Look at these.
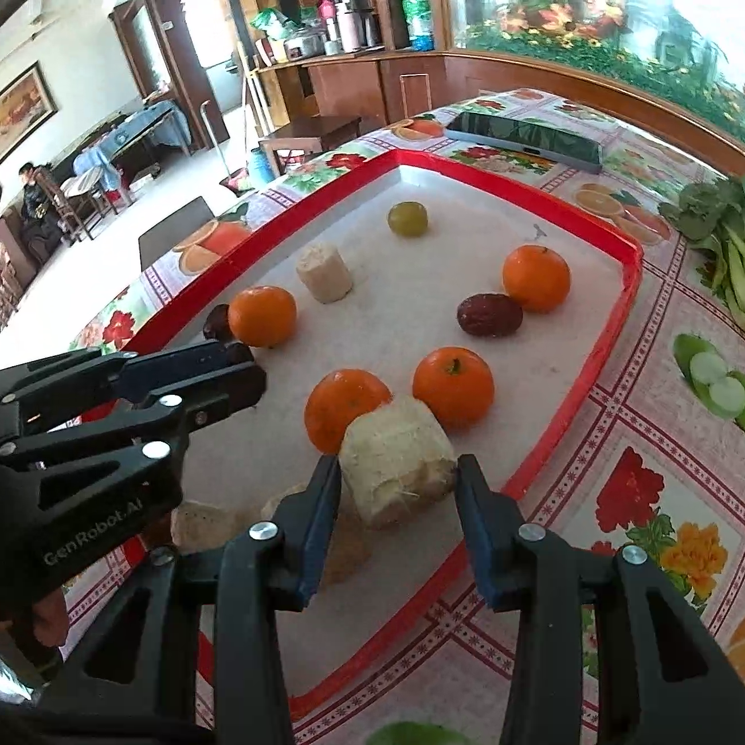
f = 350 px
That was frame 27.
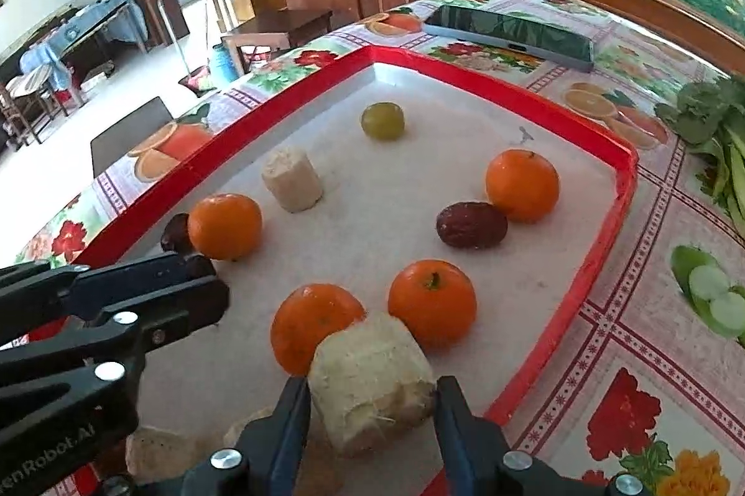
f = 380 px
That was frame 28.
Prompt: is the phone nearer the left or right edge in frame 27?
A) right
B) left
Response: A) right

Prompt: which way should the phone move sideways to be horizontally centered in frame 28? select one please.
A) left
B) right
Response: A) left

